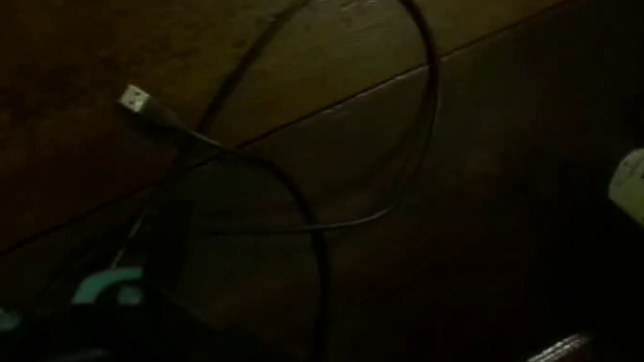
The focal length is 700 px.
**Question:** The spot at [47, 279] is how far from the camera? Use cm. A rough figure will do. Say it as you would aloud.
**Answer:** Thirty-nine centimetres

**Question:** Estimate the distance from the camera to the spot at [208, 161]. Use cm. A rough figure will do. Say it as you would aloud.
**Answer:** Forty-one centimetres

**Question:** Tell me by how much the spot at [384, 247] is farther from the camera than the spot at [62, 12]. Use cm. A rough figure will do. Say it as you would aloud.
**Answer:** Nine centimetres

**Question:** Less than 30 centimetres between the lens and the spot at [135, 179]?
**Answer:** No

